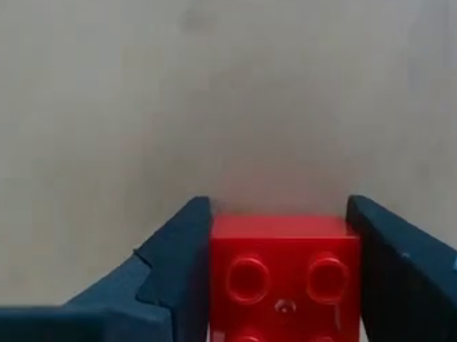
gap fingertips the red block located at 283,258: 2.2 cm
